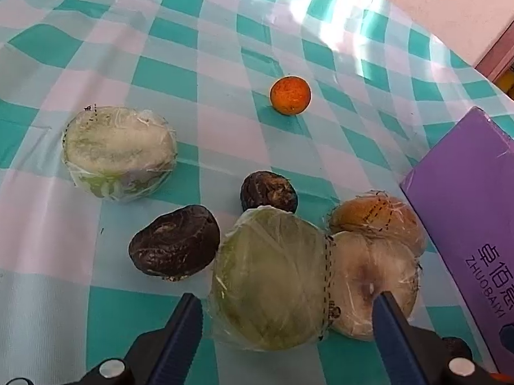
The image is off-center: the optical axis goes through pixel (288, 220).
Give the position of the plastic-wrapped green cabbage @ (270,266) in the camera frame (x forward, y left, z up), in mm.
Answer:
(138, 8, -21)
